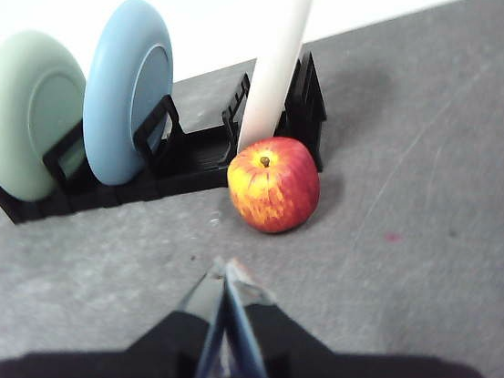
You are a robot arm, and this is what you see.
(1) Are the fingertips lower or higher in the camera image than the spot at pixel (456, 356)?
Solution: Higher.
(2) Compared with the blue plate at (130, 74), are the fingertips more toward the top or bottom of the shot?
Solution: Bottom.
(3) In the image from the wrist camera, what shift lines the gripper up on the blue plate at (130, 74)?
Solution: Left: 3.3 inches / up: 1.5 inches.
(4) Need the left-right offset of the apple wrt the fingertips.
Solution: Right: 1.3 inches.
